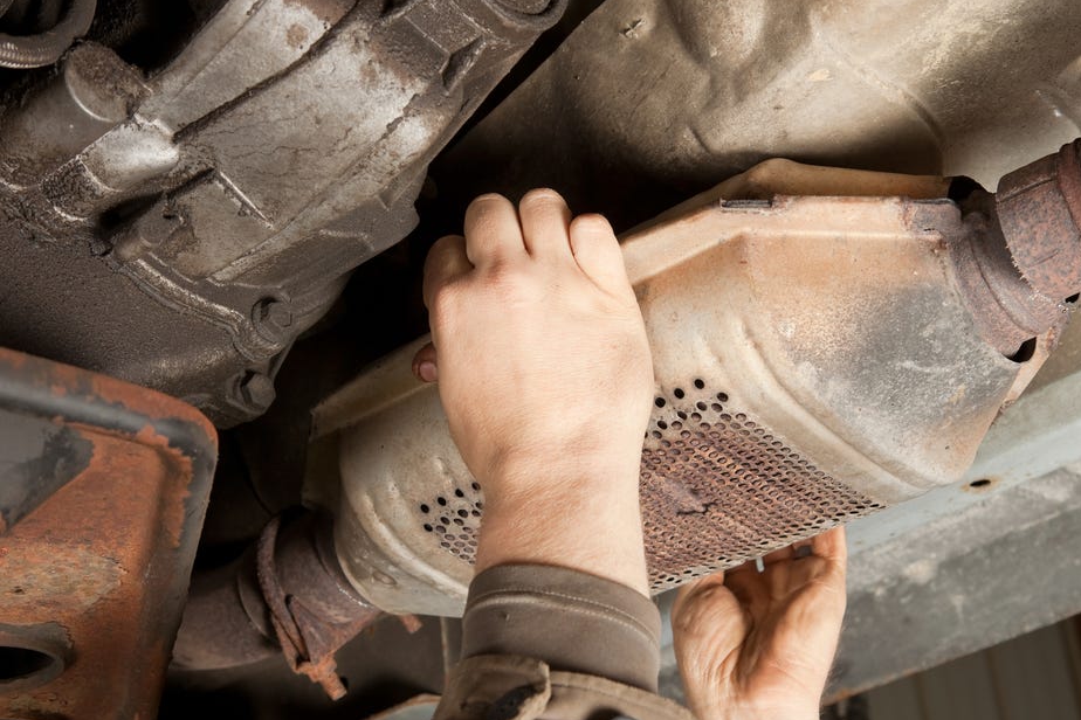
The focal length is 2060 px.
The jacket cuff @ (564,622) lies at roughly 948 mm from the camera.
